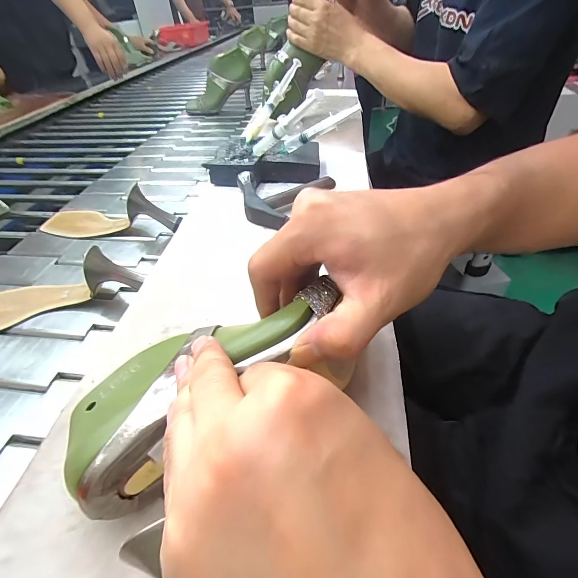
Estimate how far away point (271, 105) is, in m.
0.540
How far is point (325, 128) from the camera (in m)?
0.477
